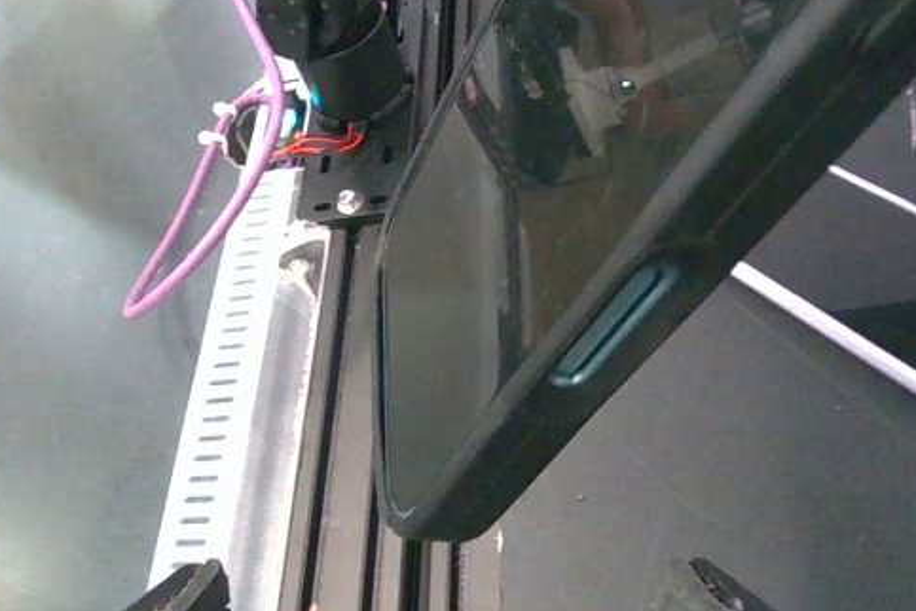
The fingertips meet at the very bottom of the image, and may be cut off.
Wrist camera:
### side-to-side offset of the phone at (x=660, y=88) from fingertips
1.9 centimeters right.

